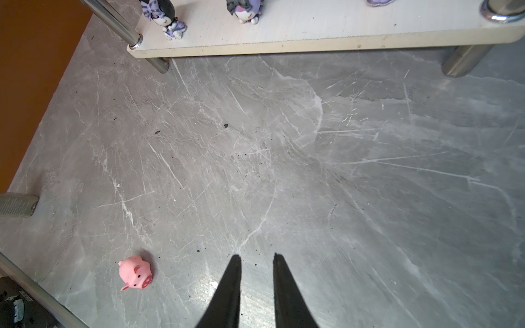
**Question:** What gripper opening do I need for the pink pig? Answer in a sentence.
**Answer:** Width-wise, the pink pig comes in at 1.6 in.

